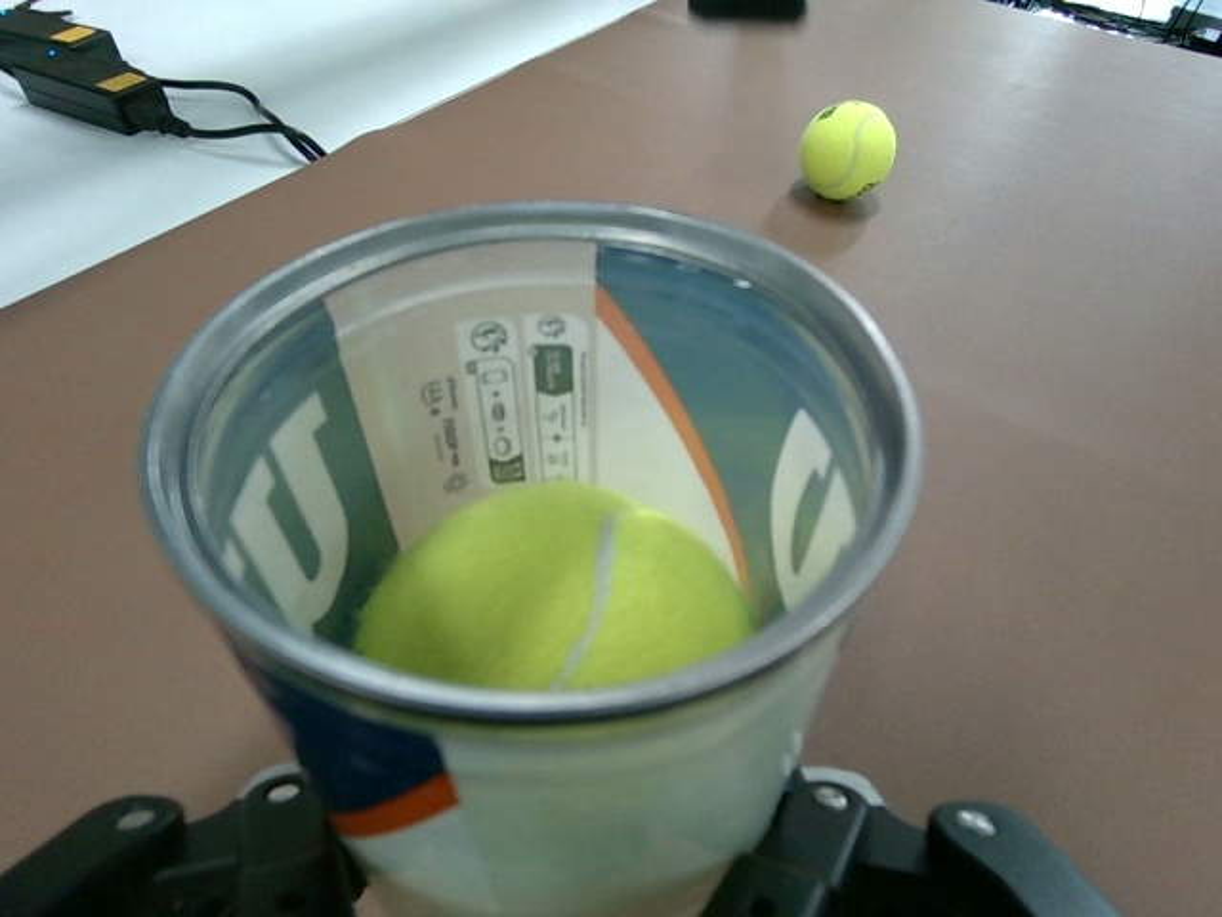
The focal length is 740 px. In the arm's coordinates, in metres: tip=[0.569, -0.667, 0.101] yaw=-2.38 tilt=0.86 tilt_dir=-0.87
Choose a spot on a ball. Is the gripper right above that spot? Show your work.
Ball: at (556, 591)
Spot straight below the gripper: (570, 746)
Gap right in the picture: about -0.004 m
Gap up in the picture: about 0.016 m
Picture right, in the arm's axes = (cos(yaw), sin(yaw)) = (cos(-2.38), sin(-2.38)) = (-0.724, -0.690)
Picture up, in the arm's axes = (-sin(yaw), cos(yaw)) = (0.690, -0.724)
Move = gap right * picture right + gap up * picture up = -0.004 * (-0.724, -0.690) + 0.016 * (0.690, -0.724) = (0.014, -0.009) m
Target = tip + move = (0.569, -0.667) + (0.014, -0.009) = (0.583, -0.676) m
Distance to move = sqrt(0.014^2 + (-0.009)^2) = 0.017 m
Lined up (within 0.02 m)? 0.017 < 0.02, so yes
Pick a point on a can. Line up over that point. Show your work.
Can: at (573, 812)
Spot straight below the gripper: (570, 746)
Gap right in the picture: about 0.000 m
Gap up in the picture: about -0.040 m
Picture right, in the arm's axes = (cos(yaw), sin(yaw)) = (cos(-2.38), sin(-2.38)) = (-0.724, -0.690)
Picture up, in the arm's axes = (-sin(yaw), cos(yaw)) = (0.690, -0.724)
Move = gap right * picture right + gap up * picture up = 0.000 * (-0.724, -0.690) + (-0.040) * (0.690, -0.724) = (-0.028, 0.029) m
Target = tip + move = (0.569, -0.667) + (-0.028, 0.029) = (0.541, -0.638) m
Distance to move = sqrt((-0.028)^2 + 0.029^2) = 0.040 m
Lined up to begin with (within 0.02 m)? 0.040 >= 0.02, so no
